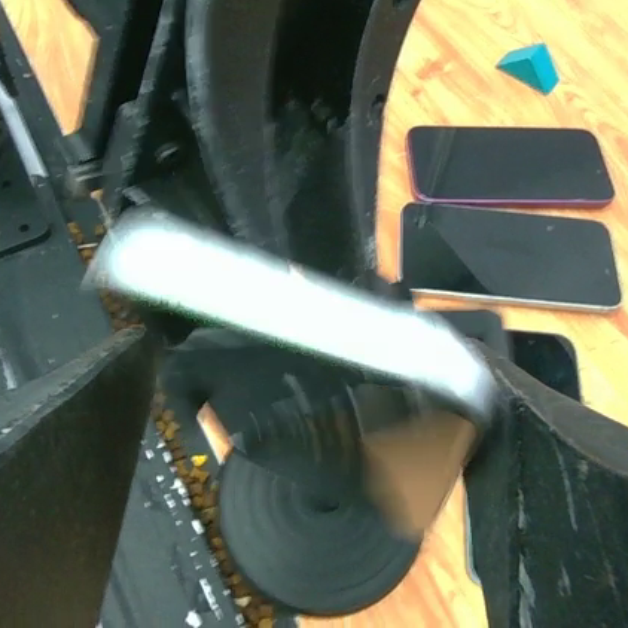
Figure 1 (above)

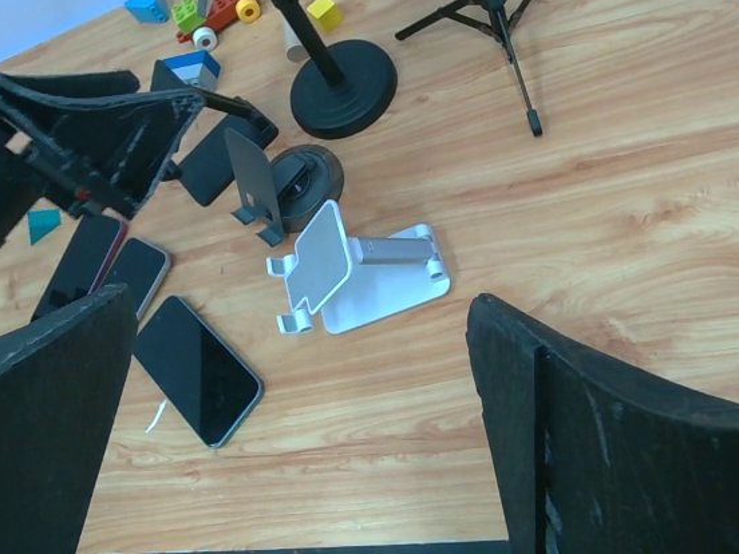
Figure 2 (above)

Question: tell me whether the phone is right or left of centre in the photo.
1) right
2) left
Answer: 2

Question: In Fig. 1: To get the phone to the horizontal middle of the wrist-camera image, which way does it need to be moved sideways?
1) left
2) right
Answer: 1

